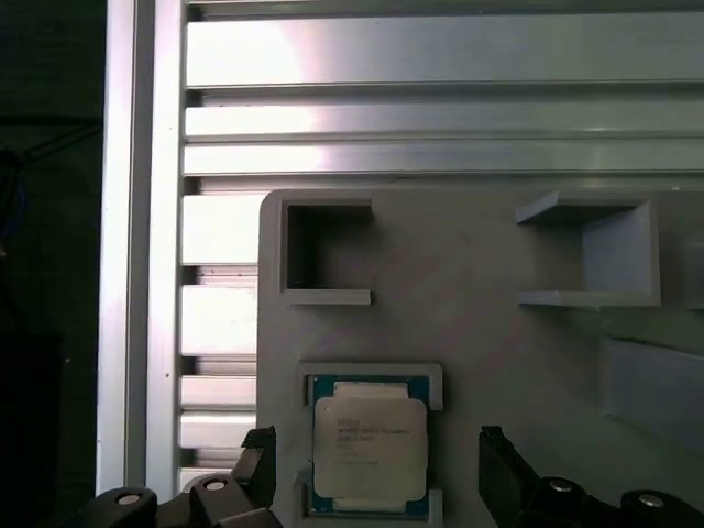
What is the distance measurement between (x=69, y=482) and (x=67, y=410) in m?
0.168

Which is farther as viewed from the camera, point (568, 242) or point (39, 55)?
point (39, 55)

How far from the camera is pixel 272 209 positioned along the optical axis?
185mm

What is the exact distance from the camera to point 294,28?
0.196m

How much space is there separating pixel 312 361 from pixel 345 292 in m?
0.050

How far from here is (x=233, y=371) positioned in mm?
192

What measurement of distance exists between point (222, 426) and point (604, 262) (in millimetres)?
169

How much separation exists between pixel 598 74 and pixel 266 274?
0.169 meters

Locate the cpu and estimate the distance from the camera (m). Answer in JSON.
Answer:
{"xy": [369, 446], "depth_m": 0.164}

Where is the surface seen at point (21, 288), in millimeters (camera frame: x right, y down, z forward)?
(-806, 50, 1059)

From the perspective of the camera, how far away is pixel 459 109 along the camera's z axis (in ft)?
0.631

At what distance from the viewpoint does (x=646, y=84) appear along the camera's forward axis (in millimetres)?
189

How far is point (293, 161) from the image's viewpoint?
19.4cm

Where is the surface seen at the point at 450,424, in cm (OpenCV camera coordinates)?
(4.1, 6.4, 17.8)

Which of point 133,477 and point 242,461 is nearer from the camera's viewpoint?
point 242,461

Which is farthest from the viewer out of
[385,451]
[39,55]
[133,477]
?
[39,55]

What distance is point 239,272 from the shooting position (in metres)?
0.194

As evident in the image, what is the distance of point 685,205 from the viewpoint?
179 millimetres

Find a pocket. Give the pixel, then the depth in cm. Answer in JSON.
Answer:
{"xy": [374, 377], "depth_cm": 17.1}
